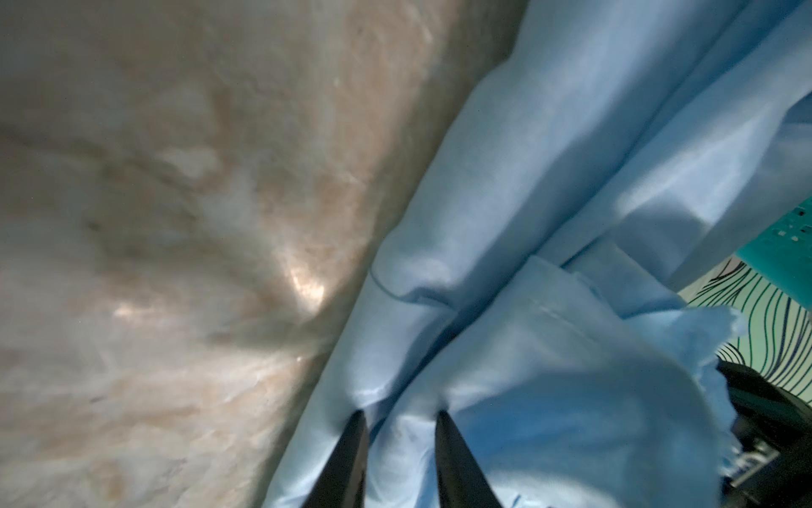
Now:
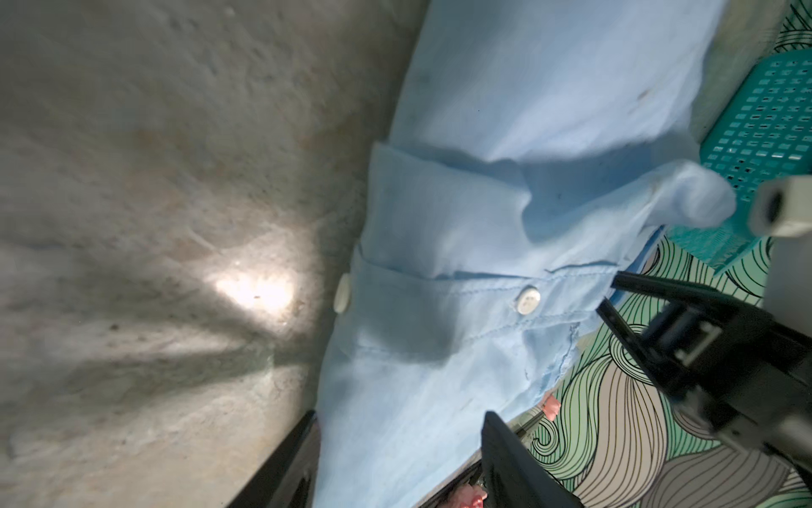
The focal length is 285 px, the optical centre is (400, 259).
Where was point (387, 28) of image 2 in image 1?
out of view
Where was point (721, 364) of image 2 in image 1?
out of view
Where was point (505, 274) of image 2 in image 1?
out of view
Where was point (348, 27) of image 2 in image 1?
out of view
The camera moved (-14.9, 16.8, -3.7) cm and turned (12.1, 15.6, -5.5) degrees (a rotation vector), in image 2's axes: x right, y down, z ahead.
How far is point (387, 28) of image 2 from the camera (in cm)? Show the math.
Same point in image 1: out of view, so can't triangulate
Estimated depth ≈ 6.9 cm
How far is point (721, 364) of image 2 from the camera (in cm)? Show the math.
Same point in image 1: out of view, so can't triangulate
Estimated depth ≈ 16.1 cm
